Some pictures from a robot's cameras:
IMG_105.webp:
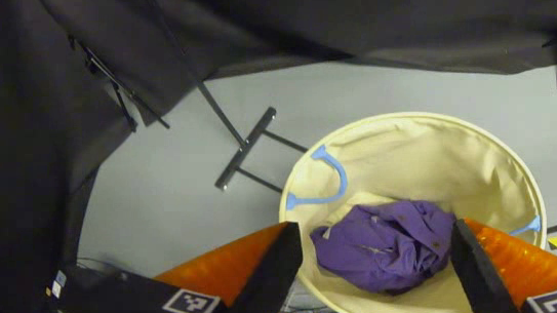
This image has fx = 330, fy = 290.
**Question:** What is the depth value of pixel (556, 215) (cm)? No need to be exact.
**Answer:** 74

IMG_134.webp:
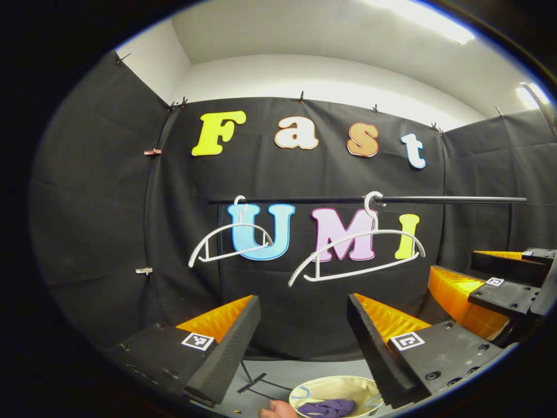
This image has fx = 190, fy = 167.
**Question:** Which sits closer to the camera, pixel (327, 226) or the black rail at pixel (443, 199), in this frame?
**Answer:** black rail at pixel (443, 199)

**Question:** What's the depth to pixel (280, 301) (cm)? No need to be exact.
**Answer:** 82

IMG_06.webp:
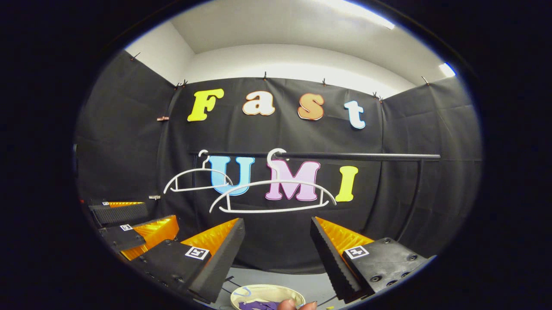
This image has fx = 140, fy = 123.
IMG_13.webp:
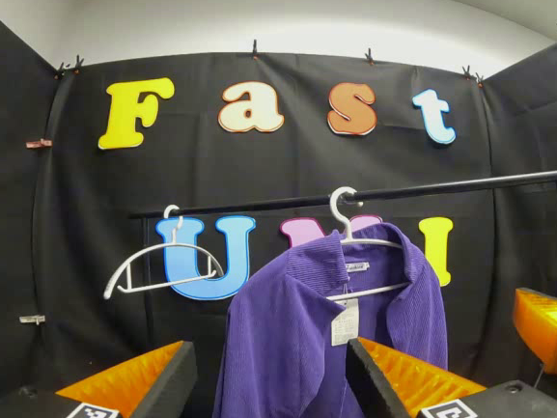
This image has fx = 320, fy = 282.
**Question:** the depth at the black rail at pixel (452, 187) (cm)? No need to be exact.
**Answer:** 39

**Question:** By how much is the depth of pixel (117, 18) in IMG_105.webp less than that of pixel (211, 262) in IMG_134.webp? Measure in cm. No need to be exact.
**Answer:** 14

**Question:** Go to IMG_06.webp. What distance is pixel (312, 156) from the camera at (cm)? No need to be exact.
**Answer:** 32

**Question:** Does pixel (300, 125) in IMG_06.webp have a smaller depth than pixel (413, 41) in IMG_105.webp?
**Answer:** no

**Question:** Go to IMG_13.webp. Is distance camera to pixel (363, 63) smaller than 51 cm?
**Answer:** no

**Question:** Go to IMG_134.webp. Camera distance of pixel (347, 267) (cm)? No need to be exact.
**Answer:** 82

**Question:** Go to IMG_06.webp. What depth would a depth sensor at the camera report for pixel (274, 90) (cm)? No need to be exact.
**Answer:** 92

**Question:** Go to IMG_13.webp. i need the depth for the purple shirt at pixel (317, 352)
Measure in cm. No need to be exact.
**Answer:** 41

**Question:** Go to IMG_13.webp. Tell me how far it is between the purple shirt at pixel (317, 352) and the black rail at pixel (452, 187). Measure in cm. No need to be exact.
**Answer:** 34

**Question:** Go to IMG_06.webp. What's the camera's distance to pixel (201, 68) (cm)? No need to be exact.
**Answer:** 97

